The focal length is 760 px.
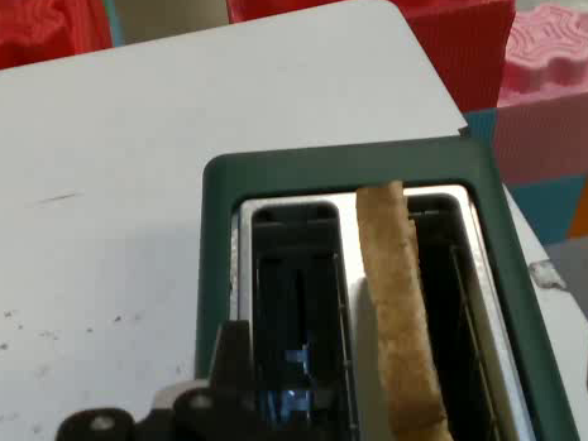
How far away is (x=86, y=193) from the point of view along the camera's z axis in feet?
1.787

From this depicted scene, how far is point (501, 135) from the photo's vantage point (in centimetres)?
99.3

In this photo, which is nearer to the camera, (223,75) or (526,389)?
(526,389)

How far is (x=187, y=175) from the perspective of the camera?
1.804 ft

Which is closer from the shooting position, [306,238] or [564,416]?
[564,416]

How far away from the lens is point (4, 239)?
521mm

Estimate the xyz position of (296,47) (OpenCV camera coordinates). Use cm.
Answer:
(0.2, -14.6, 63.9)

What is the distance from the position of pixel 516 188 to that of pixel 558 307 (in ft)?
2.179

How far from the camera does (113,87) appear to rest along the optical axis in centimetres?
62.2

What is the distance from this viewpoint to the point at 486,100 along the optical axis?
935 mm

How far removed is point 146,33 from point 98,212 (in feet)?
4.275

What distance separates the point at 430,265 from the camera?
30.4 cm

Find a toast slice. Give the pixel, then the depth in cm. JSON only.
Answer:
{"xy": [405, 335], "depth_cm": 21.8}

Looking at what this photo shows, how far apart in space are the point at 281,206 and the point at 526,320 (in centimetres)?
10.1

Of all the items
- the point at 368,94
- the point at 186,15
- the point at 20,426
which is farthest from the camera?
the point at 186,15

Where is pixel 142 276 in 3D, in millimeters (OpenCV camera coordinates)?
(-98, 36, 492)

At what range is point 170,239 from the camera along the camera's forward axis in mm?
511

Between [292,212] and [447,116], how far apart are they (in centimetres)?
29.6
